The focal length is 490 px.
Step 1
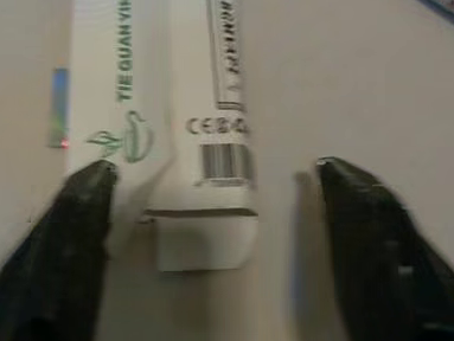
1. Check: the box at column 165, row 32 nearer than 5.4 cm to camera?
no
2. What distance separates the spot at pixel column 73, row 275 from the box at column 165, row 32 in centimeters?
about 6.4 cm
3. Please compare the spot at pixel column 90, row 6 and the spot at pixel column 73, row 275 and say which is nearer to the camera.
the spot at pixel column 73, row 275
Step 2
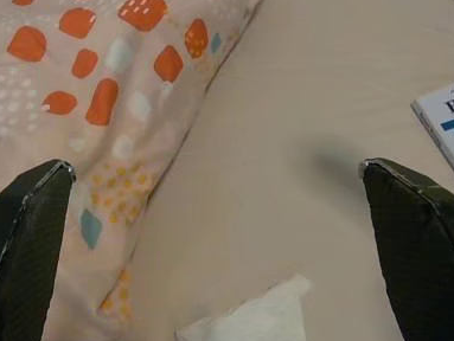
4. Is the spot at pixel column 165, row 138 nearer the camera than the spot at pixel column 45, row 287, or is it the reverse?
the spot at pixel column 45, row 287
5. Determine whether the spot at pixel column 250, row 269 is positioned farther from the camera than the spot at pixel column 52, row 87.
yes
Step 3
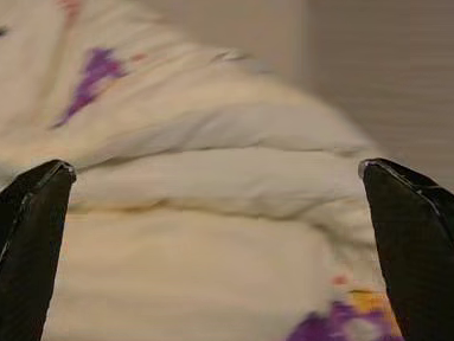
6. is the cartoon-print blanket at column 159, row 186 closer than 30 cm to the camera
no
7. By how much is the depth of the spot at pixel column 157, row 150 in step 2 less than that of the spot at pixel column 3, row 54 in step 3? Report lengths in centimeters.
15.8 cm
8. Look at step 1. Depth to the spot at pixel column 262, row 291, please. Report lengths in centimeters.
about 11.2 cm
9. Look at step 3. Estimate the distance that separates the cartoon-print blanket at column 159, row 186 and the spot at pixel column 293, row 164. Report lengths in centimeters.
about 12.5 cm
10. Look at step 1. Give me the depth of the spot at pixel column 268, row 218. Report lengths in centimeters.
about 11.5 cm
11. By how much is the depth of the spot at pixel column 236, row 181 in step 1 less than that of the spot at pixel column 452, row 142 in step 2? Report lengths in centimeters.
32.0 cm
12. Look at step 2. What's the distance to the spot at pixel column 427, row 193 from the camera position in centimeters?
about 9.0 cm
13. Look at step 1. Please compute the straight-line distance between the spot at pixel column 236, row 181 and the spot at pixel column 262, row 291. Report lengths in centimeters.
about 2.5 cm
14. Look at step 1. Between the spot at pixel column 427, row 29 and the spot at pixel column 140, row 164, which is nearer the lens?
the spot at pixel column 140, row 164
